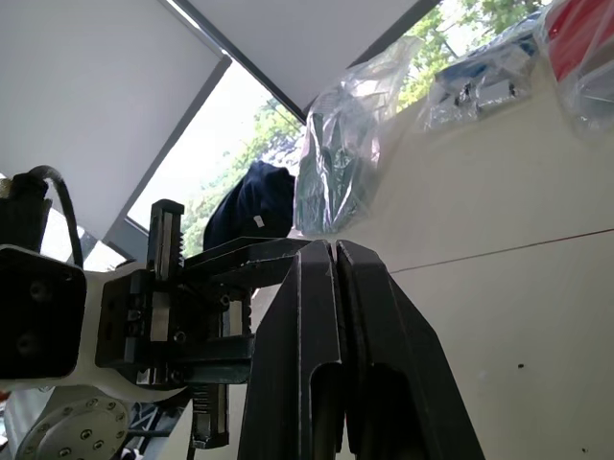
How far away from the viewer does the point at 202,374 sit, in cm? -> 14.4 cm
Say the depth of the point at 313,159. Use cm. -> 57.4 cm
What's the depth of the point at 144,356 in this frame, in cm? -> 14.3 cm
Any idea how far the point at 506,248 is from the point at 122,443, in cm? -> 28.4 cm
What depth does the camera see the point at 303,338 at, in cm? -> 6.3 cm
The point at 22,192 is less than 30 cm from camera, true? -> yep
